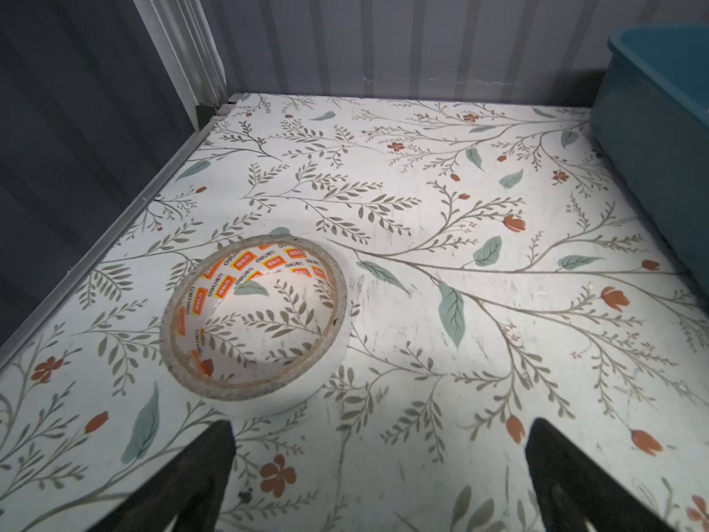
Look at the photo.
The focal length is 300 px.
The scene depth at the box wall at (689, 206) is 15.5 centimeters.
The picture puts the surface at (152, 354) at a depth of 16.9 centimeters.
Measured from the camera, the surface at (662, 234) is 17.8 centimeters away.
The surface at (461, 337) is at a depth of 15.8 centimeters.
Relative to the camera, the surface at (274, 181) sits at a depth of 25.3 centimeters.
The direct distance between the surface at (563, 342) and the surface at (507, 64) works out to 31.2 centimeters.
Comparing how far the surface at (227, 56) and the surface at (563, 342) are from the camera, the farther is the surface at (227, 56).
